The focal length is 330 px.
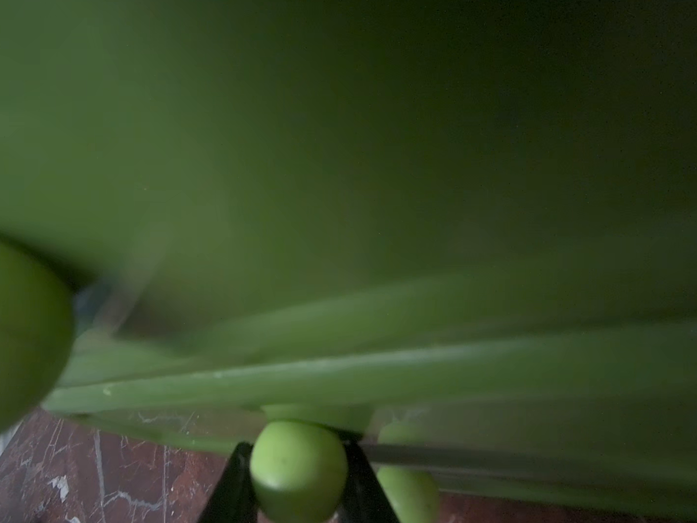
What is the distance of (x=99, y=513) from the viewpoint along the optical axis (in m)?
0.25

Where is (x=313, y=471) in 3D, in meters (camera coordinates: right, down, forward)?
(-0.008, 0.044, 0.073)

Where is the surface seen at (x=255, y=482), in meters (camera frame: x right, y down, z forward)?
(-0.022, 0.048, 0.073)

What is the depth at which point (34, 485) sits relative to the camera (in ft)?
1.05

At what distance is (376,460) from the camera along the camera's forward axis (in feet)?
0.33

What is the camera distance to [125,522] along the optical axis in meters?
0.24

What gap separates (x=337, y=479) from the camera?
7.6 cm

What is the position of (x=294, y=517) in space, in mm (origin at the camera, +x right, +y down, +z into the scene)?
(-12, 53, 71)

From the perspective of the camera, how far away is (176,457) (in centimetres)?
24.7

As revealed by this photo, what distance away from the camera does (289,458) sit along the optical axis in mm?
73

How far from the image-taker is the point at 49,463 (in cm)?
32.8

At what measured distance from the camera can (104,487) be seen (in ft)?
0.88
